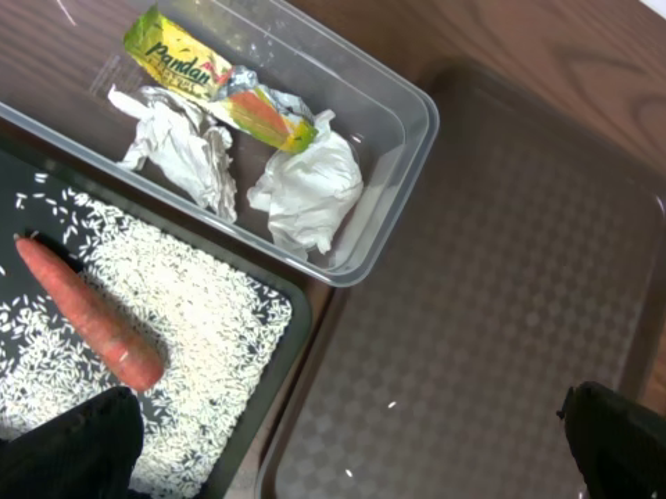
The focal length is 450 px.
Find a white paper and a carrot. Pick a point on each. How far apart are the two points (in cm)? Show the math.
White paper: pixel (182, 140), depth ≈ 29.7 cm
Carrot: pixel (114, 340), depth ≈ 29.2 cm
Offset across the image ≈ 13.8 cm
Depth offset = 29.7 - 29.2 = 0.5 cm
Total distance = √(offset across the image² + depth offset²) = √(13.8² + 0.5²) = 13.8 cm
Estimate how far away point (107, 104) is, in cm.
32.2
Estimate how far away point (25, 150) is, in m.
0.30
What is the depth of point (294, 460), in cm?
33.9
